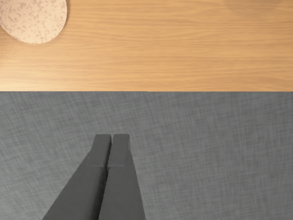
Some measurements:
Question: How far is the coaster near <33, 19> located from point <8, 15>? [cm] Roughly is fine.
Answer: 3 cm

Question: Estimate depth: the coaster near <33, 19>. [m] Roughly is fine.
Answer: 0.34 m

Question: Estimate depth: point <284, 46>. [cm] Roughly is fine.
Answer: 36 cm

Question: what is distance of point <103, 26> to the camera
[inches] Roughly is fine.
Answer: 14 in

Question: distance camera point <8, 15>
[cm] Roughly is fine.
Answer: 34 cm

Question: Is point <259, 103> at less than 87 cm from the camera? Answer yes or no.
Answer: yes

